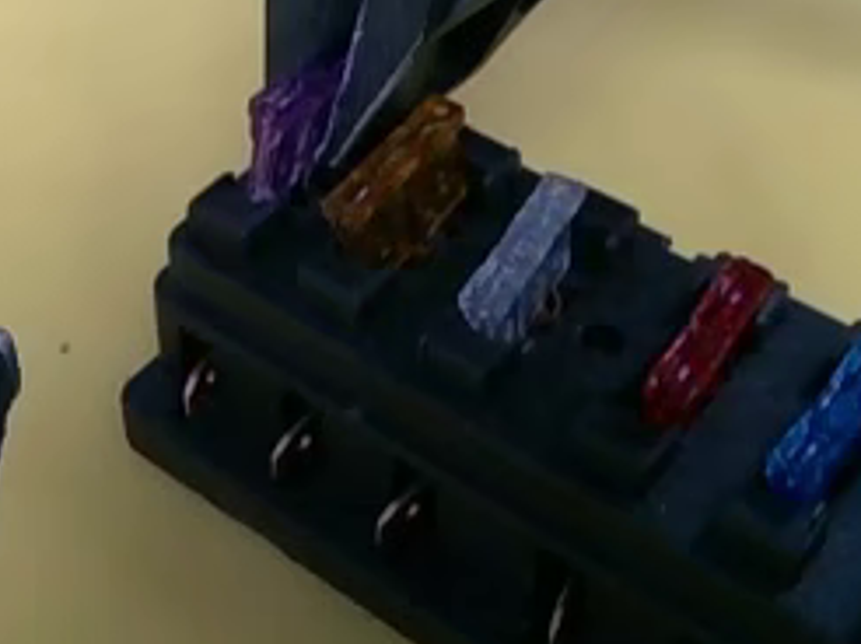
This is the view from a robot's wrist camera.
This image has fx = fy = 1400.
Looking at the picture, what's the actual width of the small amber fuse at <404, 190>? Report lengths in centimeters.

1.1 centimeters

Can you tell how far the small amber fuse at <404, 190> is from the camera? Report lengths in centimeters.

14.0 centimeters

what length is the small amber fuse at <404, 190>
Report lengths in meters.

0.017 meters

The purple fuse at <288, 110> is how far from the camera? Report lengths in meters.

0.143 meters

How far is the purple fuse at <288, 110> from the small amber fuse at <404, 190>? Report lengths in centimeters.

1.5 centimeters

